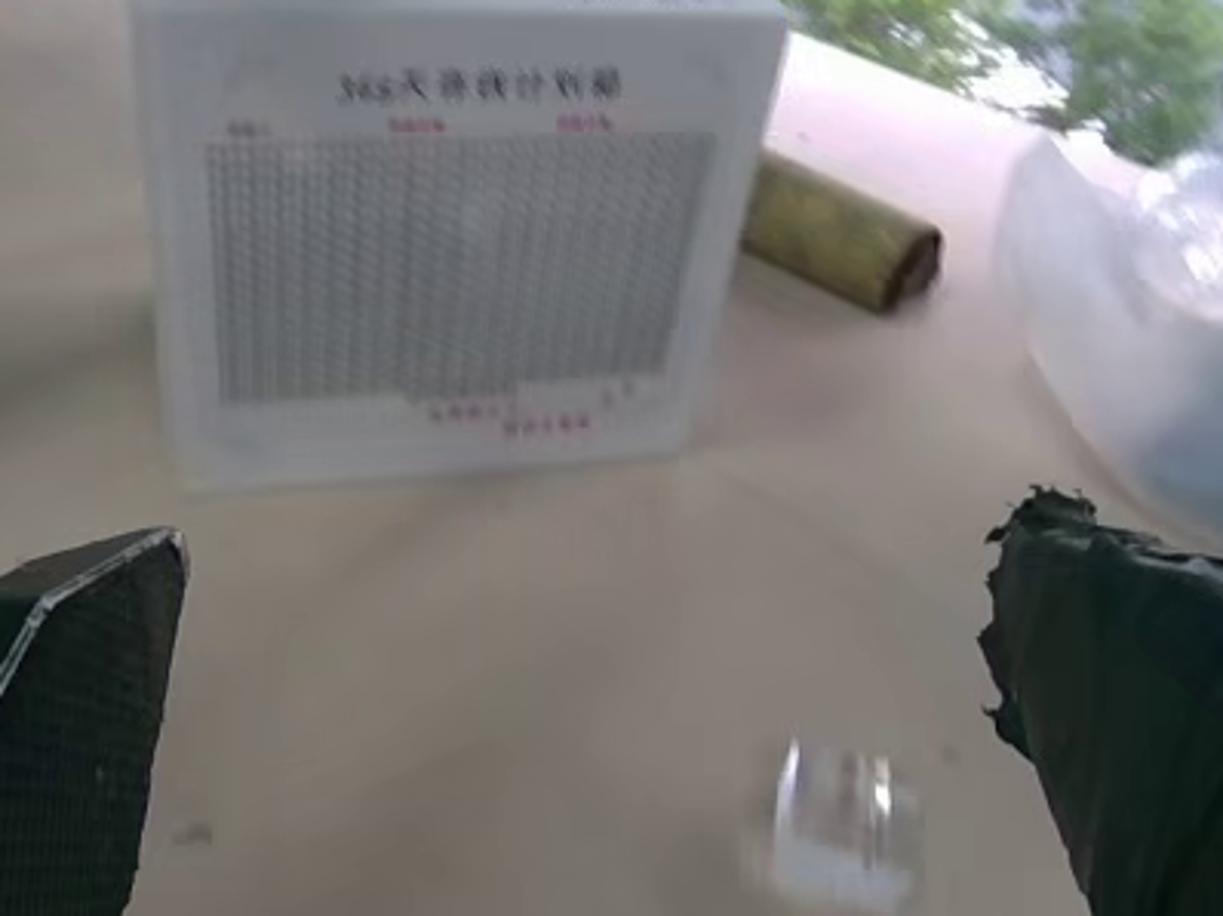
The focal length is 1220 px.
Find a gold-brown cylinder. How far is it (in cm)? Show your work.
Location: (840, 232)
Endpoints: (816, 285), (861, 190)
Apparent span = √((861 − 816)² + (285 − 190)²) = 105 px
Actual span ≈ 4.1 cm
Distance = focal length × actual span ÷ apparent span = 1220 × 4.1 ÷ 105 = 47.6 cm
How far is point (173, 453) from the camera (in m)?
0.337
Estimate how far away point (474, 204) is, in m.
0.313
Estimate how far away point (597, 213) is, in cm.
32.4
